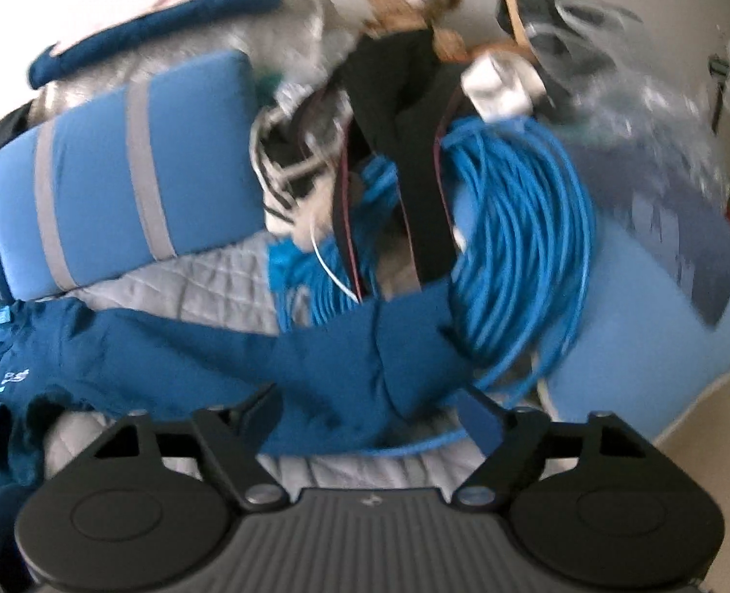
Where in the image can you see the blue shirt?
(225,363)

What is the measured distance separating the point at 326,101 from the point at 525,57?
415 mm

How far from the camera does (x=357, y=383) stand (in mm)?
256

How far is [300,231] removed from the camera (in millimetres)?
450

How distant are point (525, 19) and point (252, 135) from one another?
594 mm

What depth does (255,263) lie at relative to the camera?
489mm

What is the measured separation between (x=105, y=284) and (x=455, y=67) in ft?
2.09

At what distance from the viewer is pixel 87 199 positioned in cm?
44.8

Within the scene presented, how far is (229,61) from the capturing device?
46.8 cm

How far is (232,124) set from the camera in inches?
19.16

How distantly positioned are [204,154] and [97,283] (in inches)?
11.59

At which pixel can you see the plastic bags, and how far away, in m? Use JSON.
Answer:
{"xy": [629, 86], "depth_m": 0.360}

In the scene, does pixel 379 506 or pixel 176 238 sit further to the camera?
pixel 176 238

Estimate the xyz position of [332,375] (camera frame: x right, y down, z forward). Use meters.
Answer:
(-0.025, 0.061, 0.274)

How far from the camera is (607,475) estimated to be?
5.2 cm

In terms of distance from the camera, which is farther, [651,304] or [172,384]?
[172,384]

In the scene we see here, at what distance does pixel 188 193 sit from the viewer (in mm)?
497

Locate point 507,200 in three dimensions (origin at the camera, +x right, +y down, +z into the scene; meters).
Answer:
(0.108, -0.073, 0.252)

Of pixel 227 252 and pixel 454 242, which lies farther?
pixel 227 252
